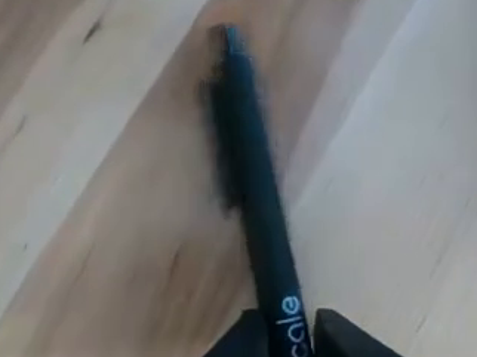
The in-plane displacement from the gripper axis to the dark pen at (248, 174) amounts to 1.1 centimeters to the left and 3.3 centimeters up.
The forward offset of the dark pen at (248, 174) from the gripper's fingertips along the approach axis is 1.1 centimeters.
